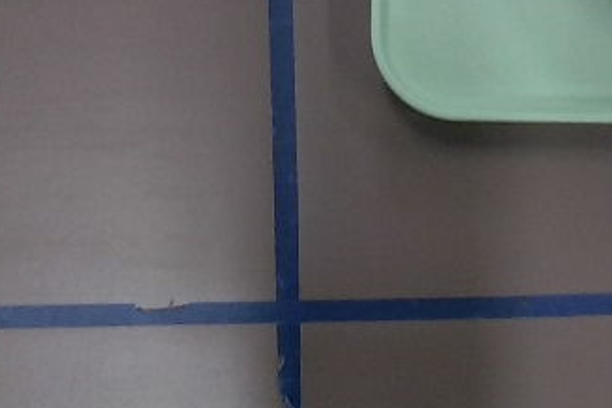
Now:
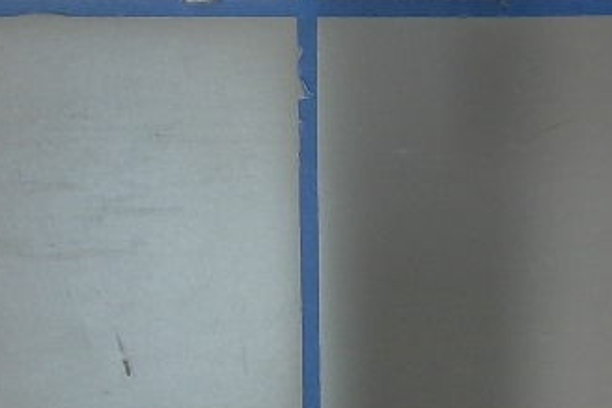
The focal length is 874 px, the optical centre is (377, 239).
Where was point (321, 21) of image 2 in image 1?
[305, 327]
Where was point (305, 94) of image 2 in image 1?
out of view
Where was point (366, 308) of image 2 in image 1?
out of view
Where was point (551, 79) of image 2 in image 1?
[580, 386]
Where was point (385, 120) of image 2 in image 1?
out of view
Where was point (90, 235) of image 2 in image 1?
out of view
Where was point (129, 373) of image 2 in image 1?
out of view
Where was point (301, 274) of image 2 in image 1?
out of view
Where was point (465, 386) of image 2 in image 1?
out of view
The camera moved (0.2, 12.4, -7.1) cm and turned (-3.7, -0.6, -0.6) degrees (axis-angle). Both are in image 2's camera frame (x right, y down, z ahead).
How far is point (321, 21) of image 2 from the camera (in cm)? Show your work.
Match in image 1: (305, 327)
Lens distortion: small
Corrected for the turn = (305, 327) rotated by (3.7, 0.6, 0.6) degrees = (314, 270)
Shift in y = 270 − 21 = 249 px
Pixels from centre = 270 − 239 = 31 px
Depth = (focal length × move down − pixels from centre × move ahead) ÷ shift = (874 × 12.4 − 31 × (-7.1)) ÷ 249 = (10837.6 − (-220.1)) ÷ 249 = 11057.7 ÷ 249 = 44.4 cm
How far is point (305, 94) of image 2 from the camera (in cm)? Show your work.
Match in image 1: out of view, so can't triangulate
Depth ≈ 45.2 cm
